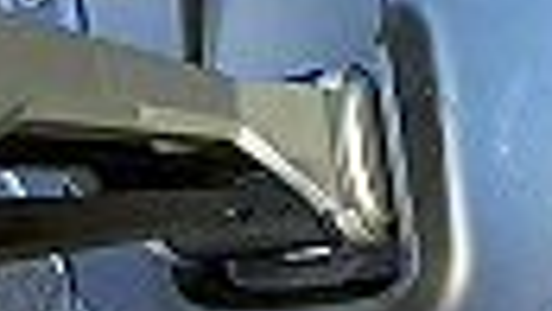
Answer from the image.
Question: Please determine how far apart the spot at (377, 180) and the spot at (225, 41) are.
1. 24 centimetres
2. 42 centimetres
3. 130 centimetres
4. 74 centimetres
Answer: 1

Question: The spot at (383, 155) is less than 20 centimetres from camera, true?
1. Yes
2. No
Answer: 2

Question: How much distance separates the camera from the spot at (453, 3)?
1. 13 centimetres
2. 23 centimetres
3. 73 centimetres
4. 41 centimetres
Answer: 4

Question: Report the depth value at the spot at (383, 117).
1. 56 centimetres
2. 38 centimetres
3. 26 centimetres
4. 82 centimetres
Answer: 2

